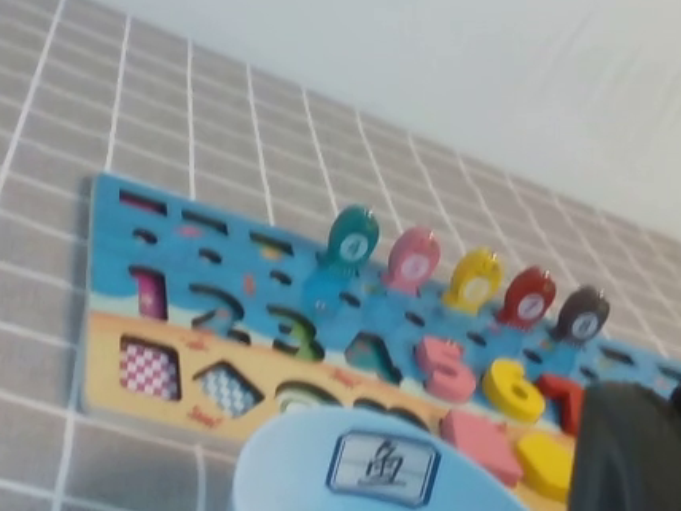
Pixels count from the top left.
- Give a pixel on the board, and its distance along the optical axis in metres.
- (115,214), 0.485m
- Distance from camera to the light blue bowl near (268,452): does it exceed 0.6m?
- No.
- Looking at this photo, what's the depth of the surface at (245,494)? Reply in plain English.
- 0.316m.
